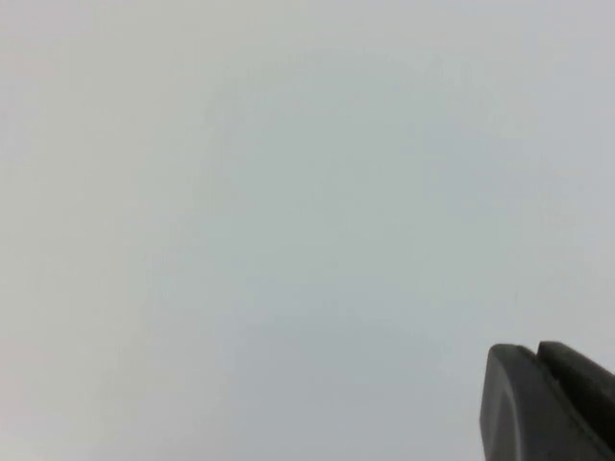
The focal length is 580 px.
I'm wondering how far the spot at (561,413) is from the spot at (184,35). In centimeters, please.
39.3
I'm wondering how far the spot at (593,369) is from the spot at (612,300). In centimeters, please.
36.7
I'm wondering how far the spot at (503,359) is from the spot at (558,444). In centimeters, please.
2.7
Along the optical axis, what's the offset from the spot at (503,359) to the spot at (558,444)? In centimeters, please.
-2.6
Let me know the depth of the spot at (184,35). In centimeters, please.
41.7
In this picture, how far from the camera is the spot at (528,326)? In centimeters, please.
42.3
